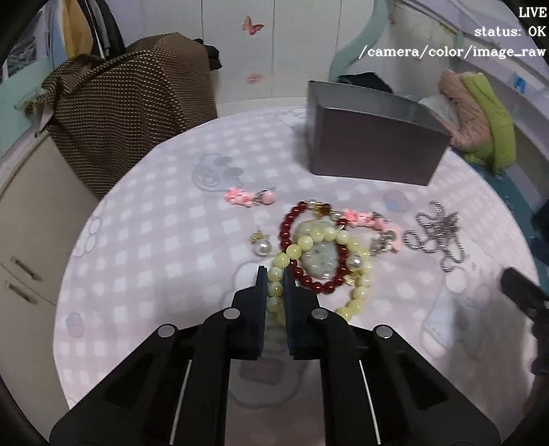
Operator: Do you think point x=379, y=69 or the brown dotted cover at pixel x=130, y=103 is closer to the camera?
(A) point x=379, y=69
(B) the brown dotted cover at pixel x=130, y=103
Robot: B
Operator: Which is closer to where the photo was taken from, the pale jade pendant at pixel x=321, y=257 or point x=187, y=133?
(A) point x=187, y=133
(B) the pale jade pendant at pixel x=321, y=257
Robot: B
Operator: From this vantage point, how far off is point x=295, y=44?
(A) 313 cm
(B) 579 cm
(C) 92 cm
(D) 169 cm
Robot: C
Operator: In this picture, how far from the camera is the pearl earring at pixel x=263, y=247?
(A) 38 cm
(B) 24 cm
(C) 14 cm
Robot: C
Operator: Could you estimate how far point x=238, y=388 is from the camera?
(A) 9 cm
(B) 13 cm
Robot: A
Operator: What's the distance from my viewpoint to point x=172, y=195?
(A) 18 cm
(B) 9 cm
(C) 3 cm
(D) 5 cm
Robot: A
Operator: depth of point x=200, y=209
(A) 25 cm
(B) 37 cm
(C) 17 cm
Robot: C
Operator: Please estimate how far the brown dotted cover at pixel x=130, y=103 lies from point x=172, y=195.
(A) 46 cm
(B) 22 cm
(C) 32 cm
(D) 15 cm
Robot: A
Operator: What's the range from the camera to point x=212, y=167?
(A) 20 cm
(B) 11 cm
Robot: A
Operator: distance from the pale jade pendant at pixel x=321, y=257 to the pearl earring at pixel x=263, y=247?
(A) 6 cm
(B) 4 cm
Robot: B
